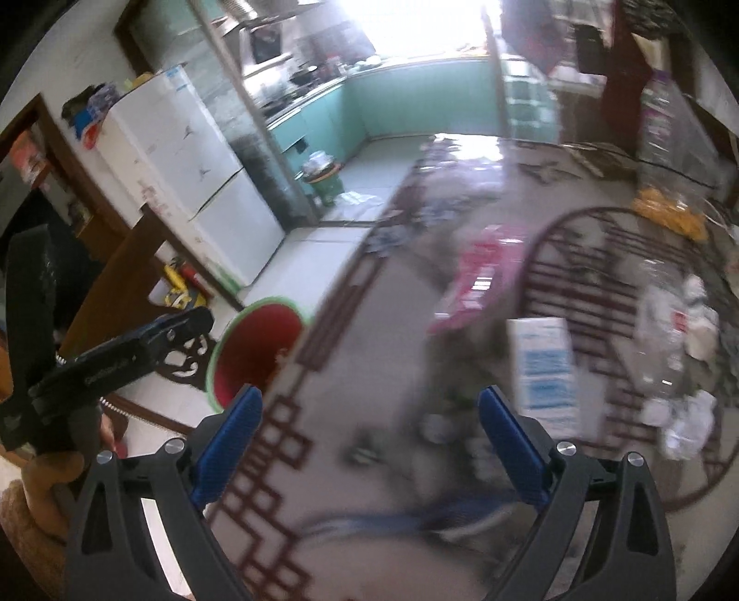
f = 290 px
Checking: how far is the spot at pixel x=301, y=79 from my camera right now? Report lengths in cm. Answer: About 186.2 cm
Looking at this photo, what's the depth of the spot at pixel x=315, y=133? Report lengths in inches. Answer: About 74.2 in
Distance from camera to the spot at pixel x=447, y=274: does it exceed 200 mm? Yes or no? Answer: Yes
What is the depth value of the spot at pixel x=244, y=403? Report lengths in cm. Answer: About 9.5 cm
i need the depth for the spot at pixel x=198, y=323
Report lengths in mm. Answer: About 157 mm
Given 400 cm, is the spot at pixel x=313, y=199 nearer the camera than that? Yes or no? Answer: Yes
